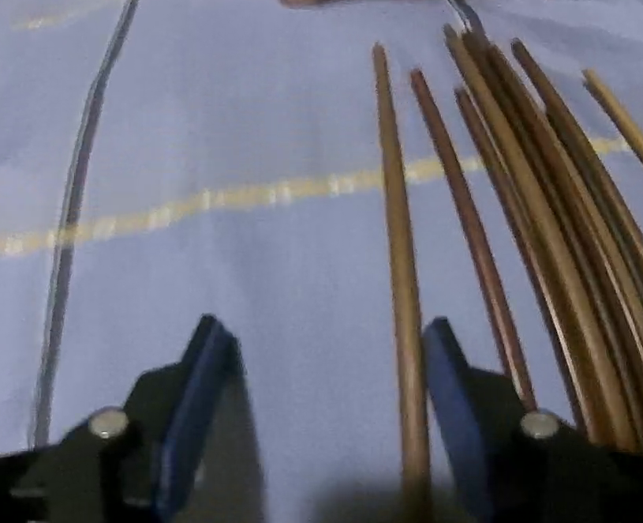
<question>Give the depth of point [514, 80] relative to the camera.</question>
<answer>Roughly 0.159 m</answer>
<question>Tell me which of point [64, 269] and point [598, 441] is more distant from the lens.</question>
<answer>Point [64, 269]</answer>
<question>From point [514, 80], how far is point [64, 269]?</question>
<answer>Roughly 0.170 m</answer>
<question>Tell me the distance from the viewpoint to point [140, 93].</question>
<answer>Roughly 0.179 m</answer>
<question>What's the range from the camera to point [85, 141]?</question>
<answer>Roughly 0.169 m</answer>
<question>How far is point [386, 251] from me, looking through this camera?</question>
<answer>Roughly 0.138 m</answer>
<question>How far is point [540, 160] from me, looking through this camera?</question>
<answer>Roughly 0.145 m</answer>
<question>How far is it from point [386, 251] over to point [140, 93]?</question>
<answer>Roughly 0.119 m</answer>
